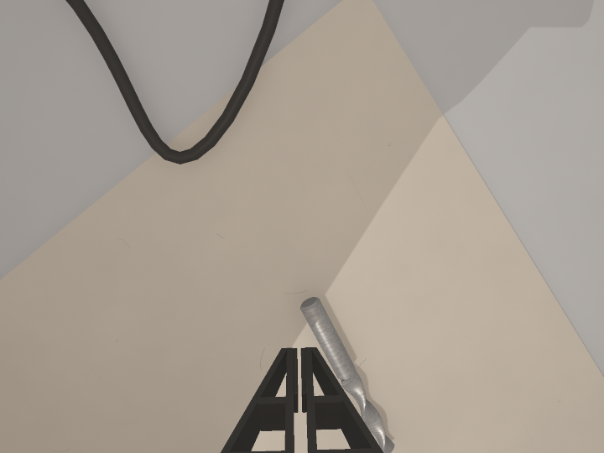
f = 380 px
<question>How distant is the surface at (453, 286) from the surface at (244, 231)? (in m) Digits only.</question>
<answer>0.129</answer>
<question>How far does the camera sit from the surface at (32, 121)? (in m) Digits only.</question>
<answer>0.204</answer>
<question>Please verify whether the lens is less than 0.4 metres from the surface at (244, 231).</question>
<answer>yes</answer>
